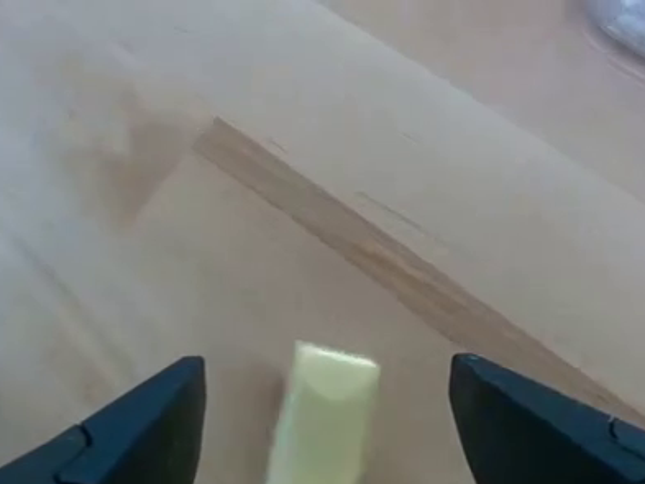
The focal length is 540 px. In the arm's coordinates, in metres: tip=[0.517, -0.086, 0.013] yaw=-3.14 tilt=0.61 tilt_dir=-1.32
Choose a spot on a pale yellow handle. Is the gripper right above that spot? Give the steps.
Pale yellow handle: pixel (317, 443)
Where the gripper would land: (343, 386)
Gap right in the picture ≈ -0.006 m
Gap up in the picture ≈ -0.012 m
Picture right, in the arm's axes = (cos(yaw), sin(yaw)) = (cos(-3.14), sin(-3.14)) = (-1.000, -0.002)
Picture up, in the arm's axes = (-sin(yaw), cos(yaw)) = (0.002, -1.000)
Move = gap right * picture right + gap up * picture up = -0.006 * (-1.000, -0.002) + (-0.012) * (0.002, -1.000) = (0.006, 0.012) m
New position = tip + move = (0.517, -0.086) + (0.006, 0.012) = (0.523, -0.074) m
Distance to move = sqrt(0.006^2 + 0.012^2) = 0.013 m
Lined up (within 0.02 m)? 0.013 < 0.02, so yes
